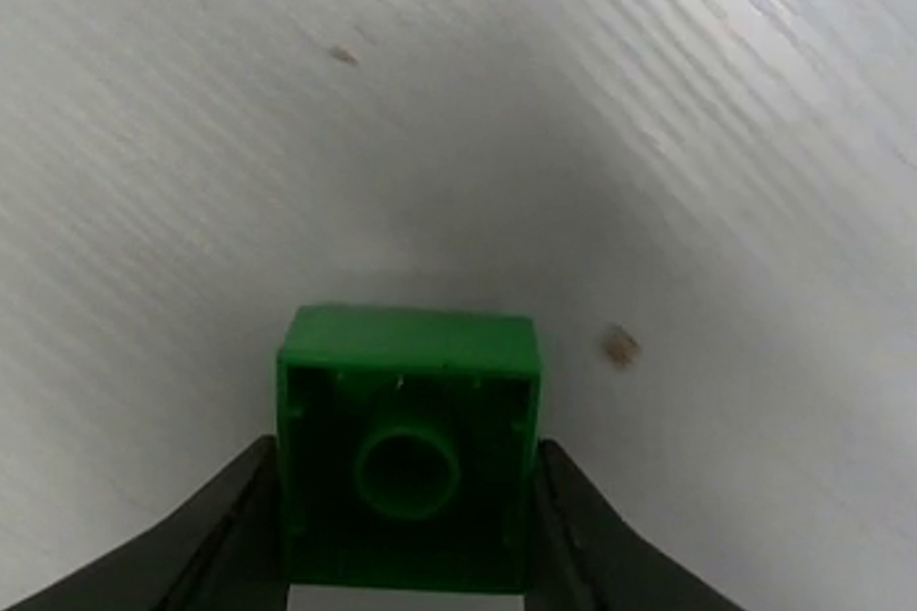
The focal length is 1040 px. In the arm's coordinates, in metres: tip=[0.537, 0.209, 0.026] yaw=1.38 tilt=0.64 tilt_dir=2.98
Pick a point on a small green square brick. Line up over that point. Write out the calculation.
Small green square brick: pixel (409, 409)
Spot straight below the gripper: (410, 462)
Offset right in the picture: about 0.001 m
Offset up in the picture: about 0.014 m
Picture right, in the arm's axes = (cos(yaw), sin(yaw)) = (cos(1.38), sin(1.38)) = (0.190, 0.982)
Picture up, in the arm's axes = (-sin(yaw), cos(yaw)) = (-0.982, 0.190)
Move = offset right * picture right + offset up * picture up = 0.001 * (0.190, 0.982) + 0.014 * (-0.982, 0.190) = (-0.014, 0.004) m
Goal = tip + move = (0.537, 0.209) + (-0.014, 0.004) = (0.523, 0.213) m
Length of the move = sqrt((-0.014)^2 + 0.004^2) = 0.015 m
Lined up already (within 0.02 m)? 0.015 < 0.02, so yes
